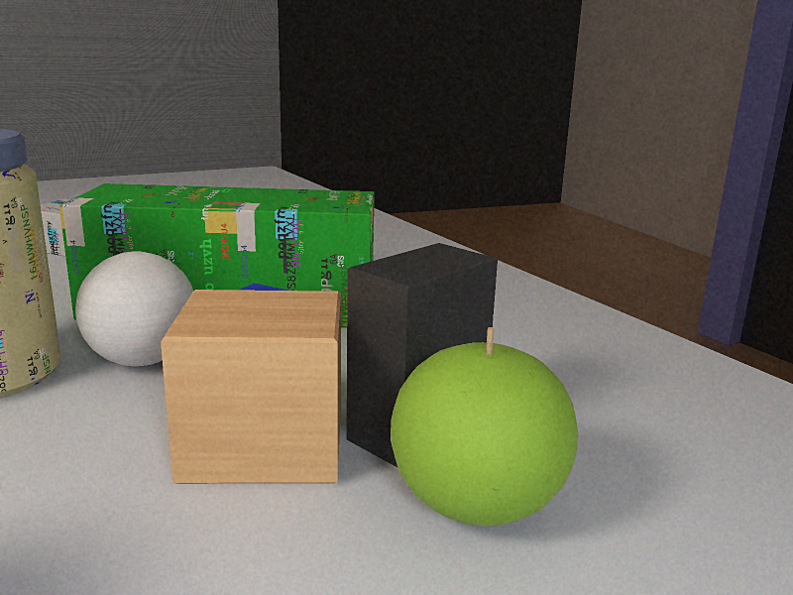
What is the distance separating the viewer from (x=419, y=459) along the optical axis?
26.5cm

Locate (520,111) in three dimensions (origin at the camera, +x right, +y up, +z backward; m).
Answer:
(0.639, 0.954, -3.745)

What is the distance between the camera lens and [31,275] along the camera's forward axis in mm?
368

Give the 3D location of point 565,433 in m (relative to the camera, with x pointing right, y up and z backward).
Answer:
(0.062, -0.050, -0.266)

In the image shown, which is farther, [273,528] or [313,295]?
[313,295]

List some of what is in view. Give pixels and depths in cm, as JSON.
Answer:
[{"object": "box", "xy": [408, 327], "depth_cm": 30.0}, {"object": "ball", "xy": [131, 306], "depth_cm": 37.9}]

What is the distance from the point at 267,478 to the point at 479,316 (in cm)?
11.8

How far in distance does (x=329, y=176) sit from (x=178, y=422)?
324.3cm

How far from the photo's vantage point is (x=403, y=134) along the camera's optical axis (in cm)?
354.4

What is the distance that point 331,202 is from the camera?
47.9 cm

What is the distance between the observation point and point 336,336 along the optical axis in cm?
29.3

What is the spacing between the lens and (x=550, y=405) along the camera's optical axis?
0.264 m

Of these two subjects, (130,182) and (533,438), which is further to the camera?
(130,182)

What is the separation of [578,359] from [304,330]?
208 mm

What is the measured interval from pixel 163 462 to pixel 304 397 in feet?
0.258

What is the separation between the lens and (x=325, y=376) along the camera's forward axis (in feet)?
0.960

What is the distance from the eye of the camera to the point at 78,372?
1.327 feet
